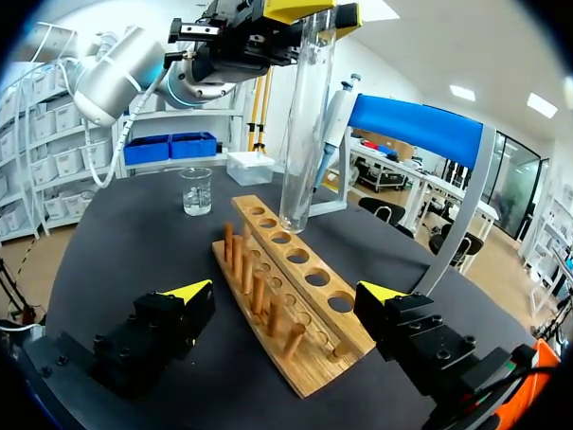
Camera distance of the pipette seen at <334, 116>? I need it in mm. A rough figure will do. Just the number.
295
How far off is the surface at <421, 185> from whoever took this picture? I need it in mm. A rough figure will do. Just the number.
1467
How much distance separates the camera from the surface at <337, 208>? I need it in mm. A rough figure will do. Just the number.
470
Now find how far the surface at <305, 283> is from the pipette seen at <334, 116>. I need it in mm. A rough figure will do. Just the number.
267
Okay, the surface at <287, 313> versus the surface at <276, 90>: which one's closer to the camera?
surface at <287, 313>
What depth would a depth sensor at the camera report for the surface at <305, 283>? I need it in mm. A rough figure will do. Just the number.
153
